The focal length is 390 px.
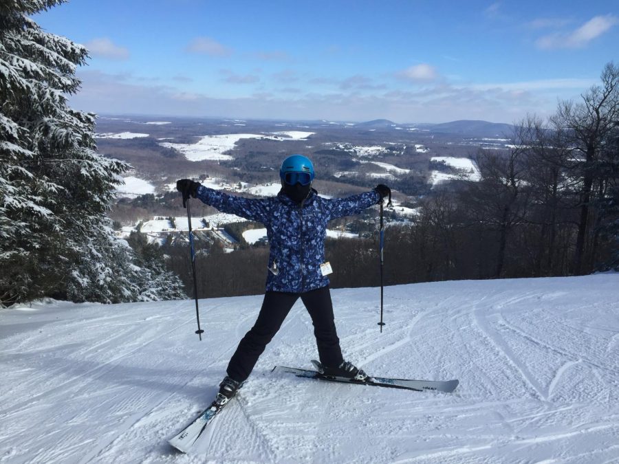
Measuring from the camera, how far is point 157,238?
4247cm

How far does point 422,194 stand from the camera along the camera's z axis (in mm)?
38469

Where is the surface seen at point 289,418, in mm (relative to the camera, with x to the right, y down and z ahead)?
(-150, 1379, 2881)

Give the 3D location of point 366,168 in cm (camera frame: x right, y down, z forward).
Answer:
(832, -917, 5641)

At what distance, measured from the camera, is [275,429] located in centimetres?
273

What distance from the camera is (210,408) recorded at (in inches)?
115

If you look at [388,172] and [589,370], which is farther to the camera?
[388,172]

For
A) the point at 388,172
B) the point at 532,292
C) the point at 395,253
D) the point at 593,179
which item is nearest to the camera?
the point at 532,292

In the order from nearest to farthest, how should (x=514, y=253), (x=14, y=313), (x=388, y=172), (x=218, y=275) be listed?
(x=14, y=313)
(x=514, y=253)
(x=218, y=275)
(x=388, y=172)

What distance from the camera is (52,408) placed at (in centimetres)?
325

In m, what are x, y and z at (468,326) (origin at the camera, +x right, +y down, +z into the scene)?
(2.05, 1.21, 5.02)

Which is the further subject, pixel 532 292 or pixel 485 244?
pixel 485 244

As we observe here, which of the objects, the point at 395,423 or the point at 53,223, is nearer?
the point at 395,423

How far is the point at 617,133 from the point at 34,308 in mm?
21714

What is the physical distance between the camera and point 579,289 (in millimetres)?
6773

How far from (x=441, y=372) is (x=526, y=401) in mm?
760

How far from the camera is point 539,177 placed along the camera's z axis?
20734 millimetres

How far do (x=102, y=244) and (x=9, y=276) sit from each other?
18.2ft

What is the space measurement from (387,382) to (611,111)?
2078 cm

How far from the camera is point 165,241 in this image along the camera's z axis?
41719 millimetres

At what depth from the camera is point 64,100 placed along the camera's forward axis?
907 centimetres

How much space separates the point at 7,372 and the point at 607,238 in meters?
20.9

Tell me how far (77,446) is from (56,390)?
1272 mm
